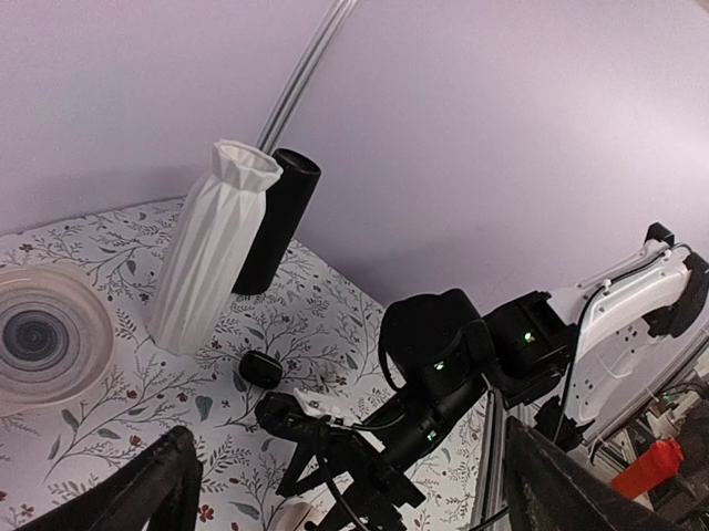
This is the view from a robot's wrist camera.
Q: from the fingertips to the white vase, what's the x, y, z offset in inches? axes are x right, y down, z forward.
A: -4.3, -3.9, 8.7
Q: Starting at the gripper's fingertips, how far do you go along each camera axis (x right, y down, z forward) to get to the black tube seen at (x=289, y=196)? Answer in inches as x, y, z.
A: -3.2, -5.3, 15.3
